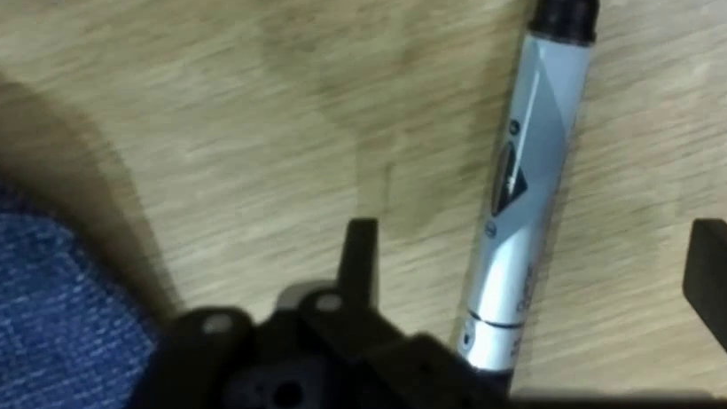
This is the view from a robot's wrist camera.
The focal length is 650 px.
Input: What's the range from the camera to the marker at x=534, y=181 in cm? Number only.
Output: 15.0
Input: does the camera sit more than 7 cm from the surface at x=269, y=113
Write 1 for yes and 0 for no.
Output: 1
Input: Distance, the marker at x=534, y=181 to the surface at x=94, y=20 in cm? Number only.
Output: 11.0
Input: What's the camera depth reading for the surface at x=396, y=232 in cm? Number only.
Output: 17.4
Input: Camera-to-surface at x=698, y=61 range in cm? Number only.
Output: 15.4
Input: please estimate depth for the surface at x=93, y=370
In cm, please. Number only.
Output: 18.2
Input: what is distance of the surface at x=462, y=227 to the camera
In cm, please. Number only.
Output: 17.2
